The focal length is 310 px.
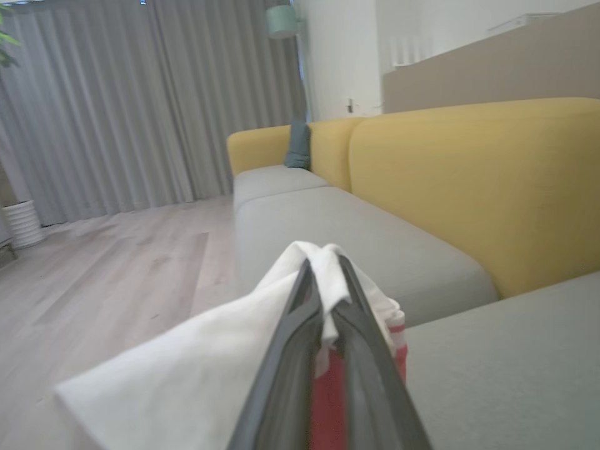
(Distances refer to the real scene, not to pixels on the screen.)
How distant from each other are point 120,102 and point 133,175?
747mm

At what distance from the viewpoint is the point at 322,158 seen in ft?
6.842

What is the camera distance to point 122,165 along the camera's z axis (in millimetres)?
3436

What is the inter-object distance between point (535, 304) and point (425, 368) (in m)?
0.244

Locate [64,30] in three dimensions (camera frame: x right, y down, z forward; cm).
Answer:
(-226.0, -186.4, 304.9)

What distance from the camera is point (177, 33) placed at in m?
3.232

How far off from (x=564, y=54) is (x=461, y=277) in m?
0.677

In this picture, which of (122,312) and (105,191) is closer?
(122,312)

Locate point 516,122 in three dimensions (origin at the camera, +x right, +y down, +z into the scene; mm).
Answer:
(463, -222, 618)

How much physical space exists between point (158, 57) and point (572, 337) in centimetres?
387.8

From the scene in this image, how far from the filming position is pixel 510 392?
1.018 ft

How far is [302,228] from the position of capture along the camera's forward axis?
0.997 meters

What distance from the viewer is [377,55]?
5.651ft

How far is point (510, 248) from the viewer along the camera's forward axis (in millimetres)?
644

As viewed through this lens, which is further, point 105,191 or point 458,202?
point 105,191

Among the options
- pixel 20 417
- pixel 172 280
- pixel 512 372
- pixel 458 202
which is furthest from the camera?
pixel 172 280

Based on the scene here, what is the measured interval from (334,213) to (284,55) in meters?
2.984

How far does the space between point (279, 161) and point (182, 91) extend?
148.0cm

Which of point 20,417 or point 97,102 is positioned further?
point 97,102

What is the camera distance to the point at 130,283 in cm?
170.0

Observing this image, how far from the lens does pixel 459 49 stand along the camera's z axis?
3.695ft

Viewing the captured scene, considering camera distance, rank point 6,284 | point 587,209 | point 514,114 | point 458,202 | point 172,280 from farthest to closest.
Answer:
1. point 6,284
2. point 172,280
3. point 458,202
4. point 514,114
5. point 587,209

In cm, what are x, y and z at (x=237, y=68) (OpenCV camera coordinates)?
(-67.3, -169.4, 341.4)
